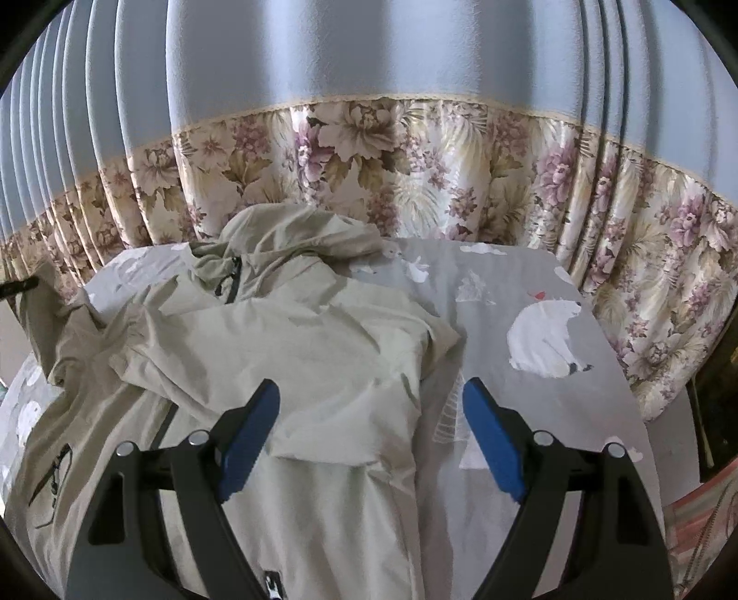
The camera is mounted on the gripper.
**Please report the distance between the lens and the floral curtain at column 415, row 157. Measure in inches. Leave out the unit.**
18.6

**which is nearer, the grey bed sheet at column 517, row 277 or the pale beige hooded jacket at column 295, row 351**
pale beige hooded jacket

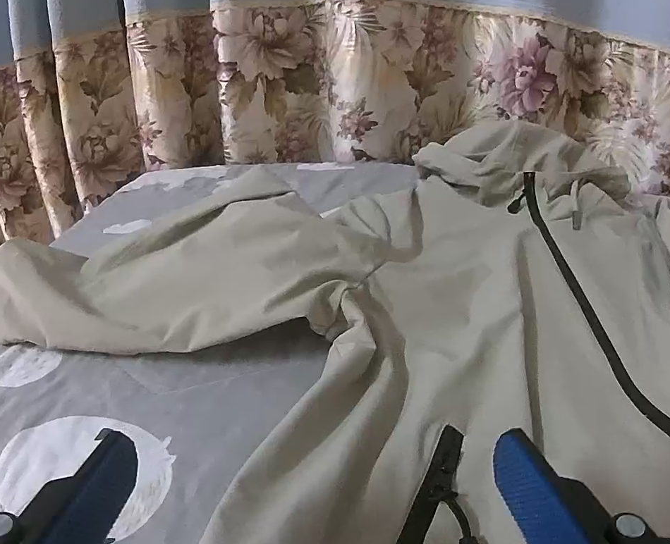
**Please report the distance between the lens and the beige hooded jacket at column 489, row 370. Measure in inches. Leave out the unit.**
9.0

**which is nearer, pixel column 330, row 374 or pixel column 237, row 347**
pixel column 330, row 374

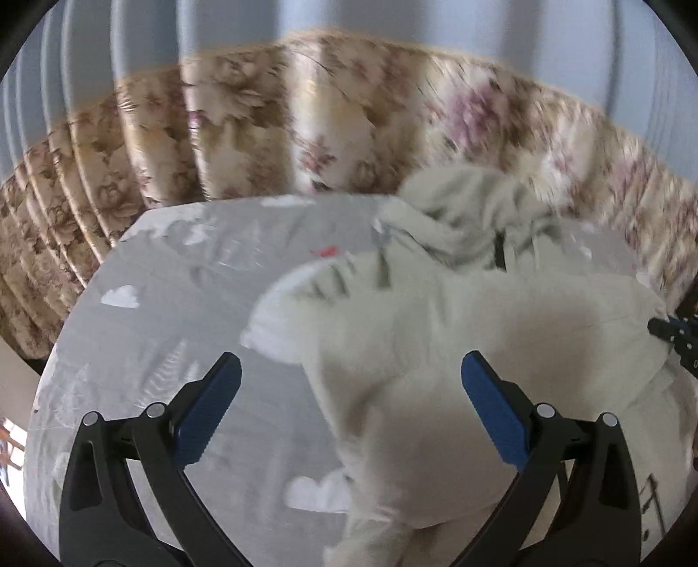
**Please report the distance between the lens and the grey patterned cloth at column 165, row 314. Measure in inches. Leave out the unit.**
9.1

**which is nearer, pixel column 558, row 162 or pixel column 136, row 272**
pixel column 136, row 272

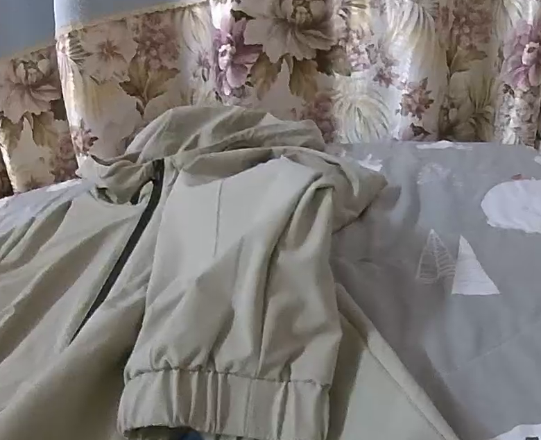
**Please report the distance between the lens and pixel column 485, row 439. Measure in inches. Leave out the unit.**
6.4

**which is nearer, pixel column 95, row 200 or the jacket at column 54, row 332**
jacket at column 54, row 332

